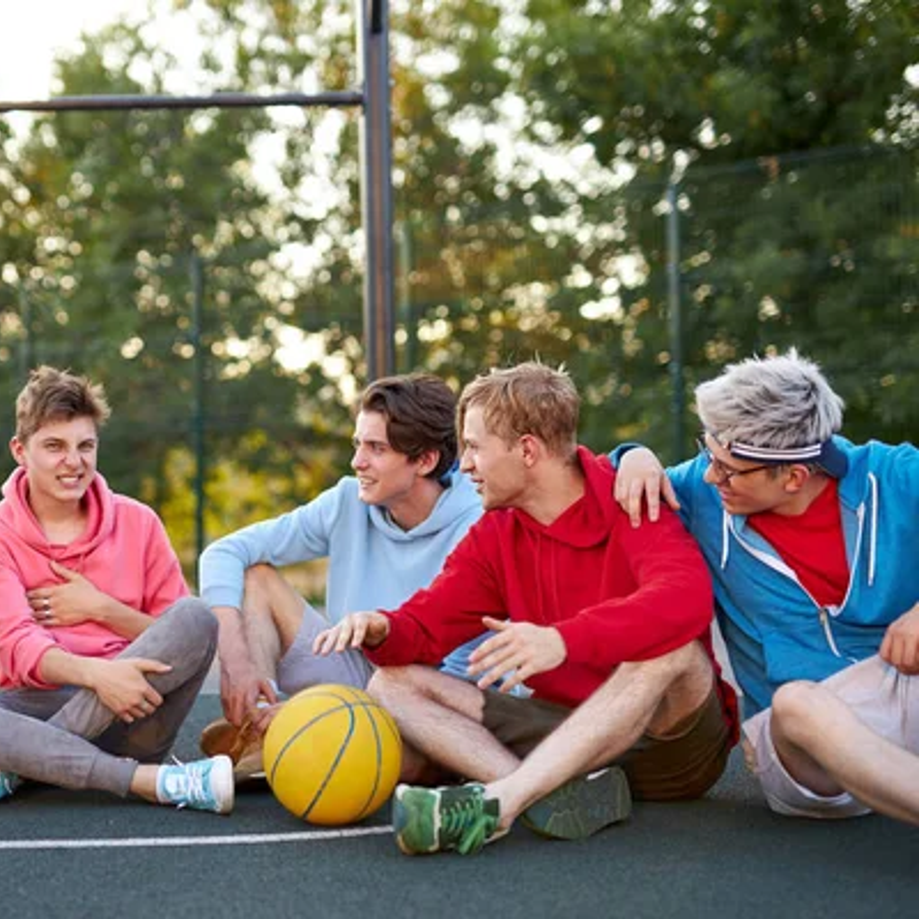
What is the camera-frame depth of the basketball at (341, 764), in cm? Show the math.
Edge pixels: (333, 684), (333, 826)
Actual span parallel to the image plane ~ 27.6 cm
Span in pixels = 826 - 684 = 142 px
Focal length ~ 1710 px
Distance = focal length * actual span / span in pixels = 1710 * 27.6 / 142 = 332.4 cm
